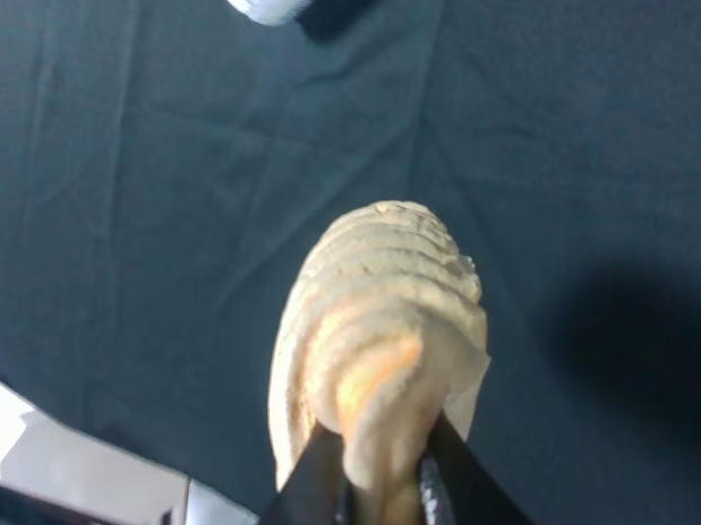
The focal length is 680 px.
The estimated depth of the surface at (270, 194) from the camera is 349mm.
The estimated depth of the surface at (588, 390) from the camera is 270mm.
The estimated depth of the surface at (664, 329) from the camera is 255mm.
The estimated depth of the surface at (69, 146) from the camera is 443mm.
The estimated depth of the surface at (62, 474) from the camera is 474mm.
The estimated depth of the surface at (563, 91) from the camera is 270mm.
